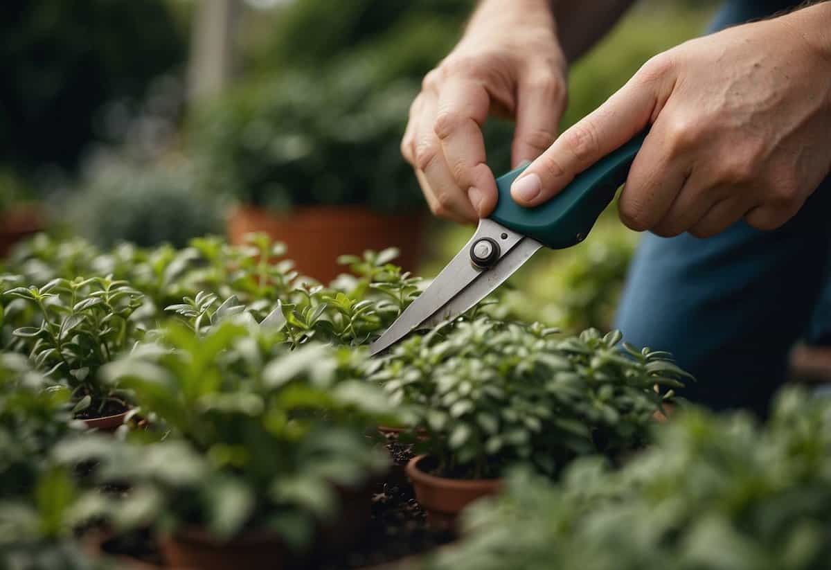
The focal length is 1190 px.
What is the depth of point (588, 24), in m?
0.740
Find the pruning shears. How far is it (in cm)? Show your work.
Pixel: (514, 242)
Endpoints: (370, 350), (644, 138)
Size in pixels = √((644 − 370)² + (350 − 138)²) = 346 px
Actual size ≈ 15.0 cm
Distance from the camera = focal length × actual size / size in pixels = 1190 × 15.0 / 346 = 51.6 cm
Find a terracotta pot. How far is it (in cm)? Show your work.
Pixel: (332, 234)
Endpoints: (228, 228), (422, 241)
Size in pixels = √((422 − 228)² + (241 − 228)²) = 194 px
Actual size ≈ 17.4 cm
Distance from the camera = focal length × actual size / size in pixels = 1190 × 17.4 / 194 = 106.7 cm
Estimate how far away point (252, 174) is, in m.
1.086
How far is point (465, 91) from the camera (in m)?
0.585
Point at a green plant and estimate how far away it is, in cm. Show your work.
Pixel: (239, 433)
Endpoints: (62, 446), (389, 414)
Size in pixels = √((389 − 62)² + (446 − 414)²) = 329 px
Actual size ≈ 10.9 cm
Distance from the camera = focal length × actual size / size in pixels = 1190 × 10.9 / 329 = 39.4 cm
